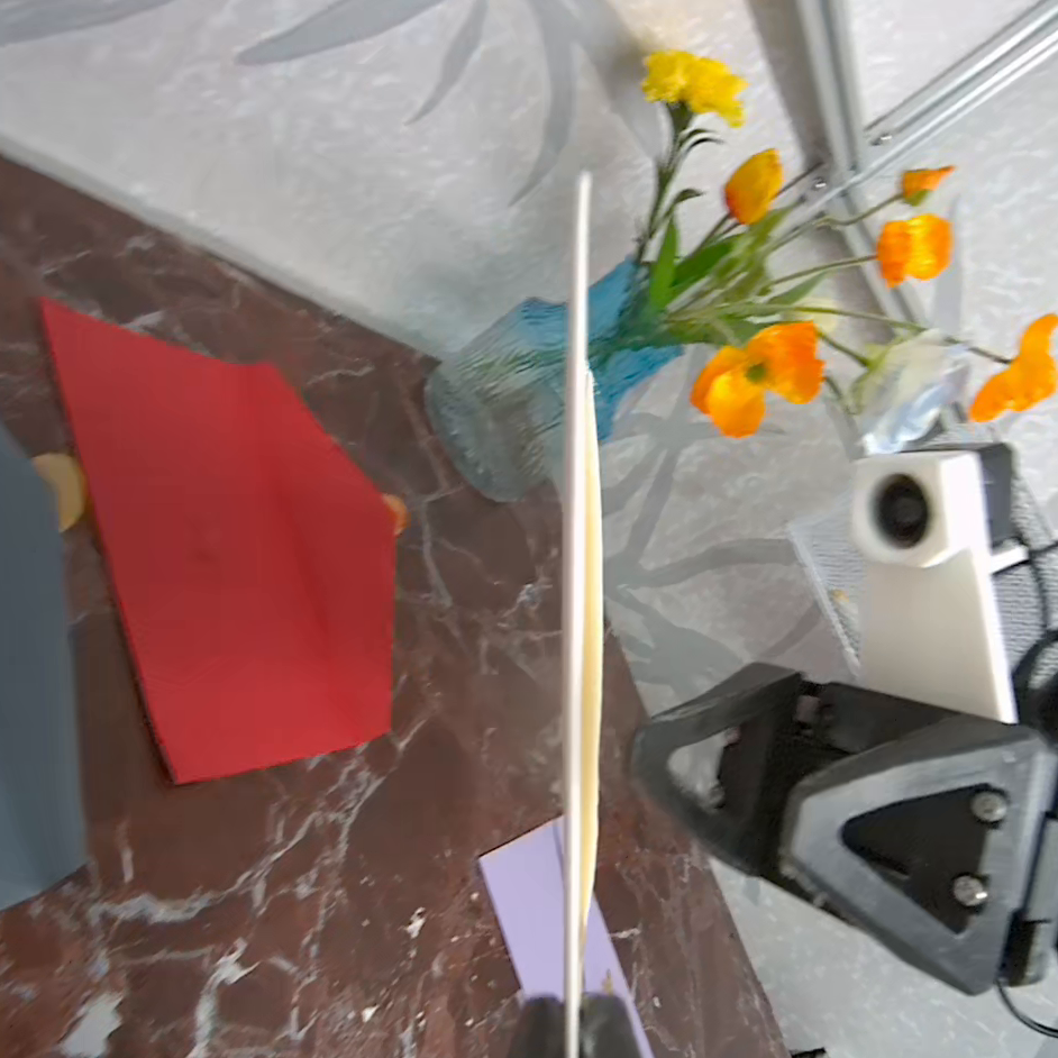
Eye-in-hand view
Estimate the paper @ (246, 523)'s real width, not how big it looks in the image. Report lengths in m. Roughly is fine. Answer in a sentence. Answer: The width across the paper @ (246, 523) works out to 0.15 m.
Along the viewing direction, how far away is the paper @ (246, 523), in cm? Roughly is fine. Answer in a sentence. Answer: The camera is separated from the paper @ (246, 523) by 40 cm.
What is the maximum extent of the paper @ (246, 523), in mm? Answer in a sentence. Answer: Measured end to end, the paper @ (246, 523) is approximately 218 mm.
